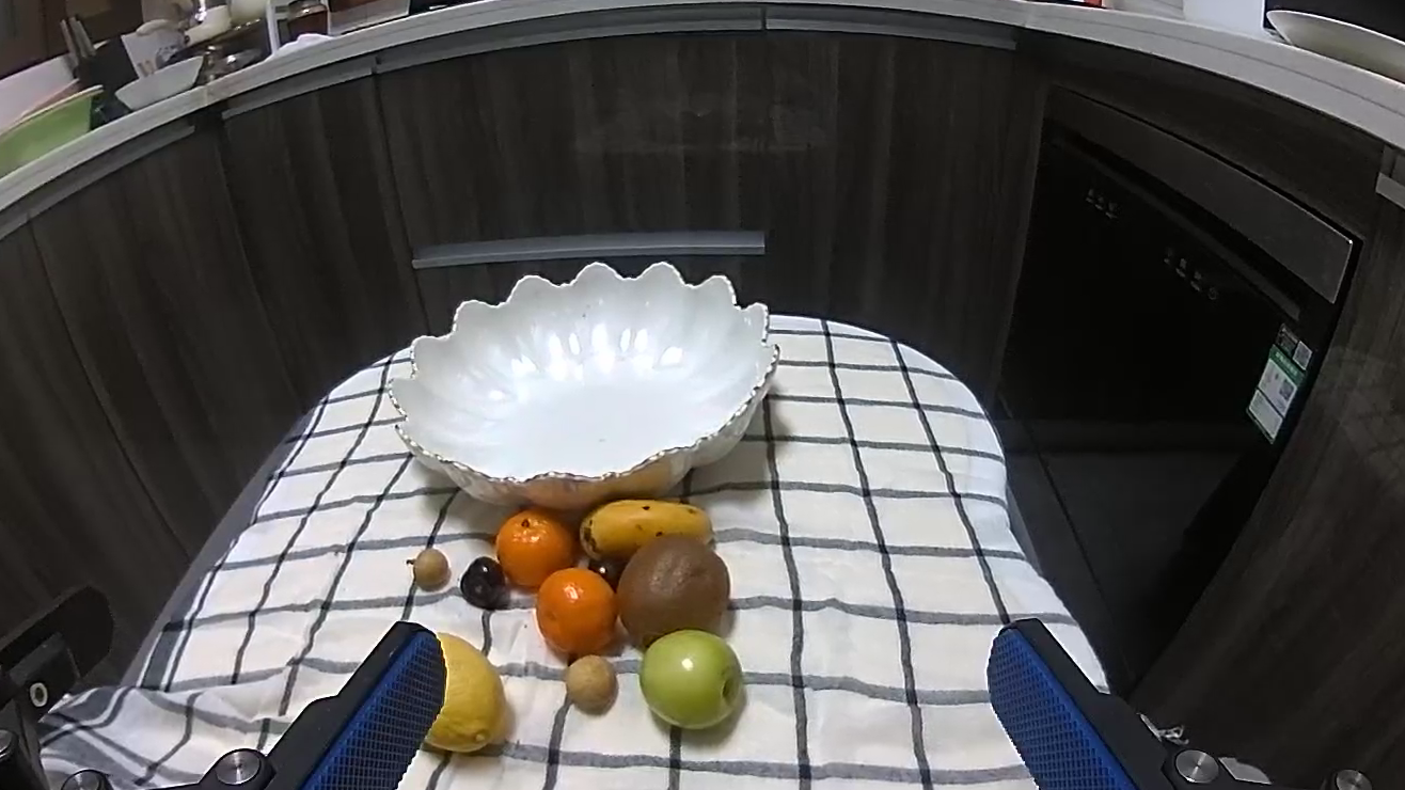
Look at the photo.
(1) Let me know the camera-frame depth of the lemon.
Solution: I'd estimate 268 mm.
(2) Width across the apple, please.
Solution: Close to 48 mm.
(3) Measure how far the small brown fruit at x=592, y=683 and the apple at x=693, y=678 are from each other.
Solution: Best guess: 56 mm.
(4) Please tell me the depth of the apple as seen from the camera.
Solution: The camera is 287 mm from the apple.
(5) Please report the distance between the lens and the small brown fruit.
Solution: It's 307 mm away.
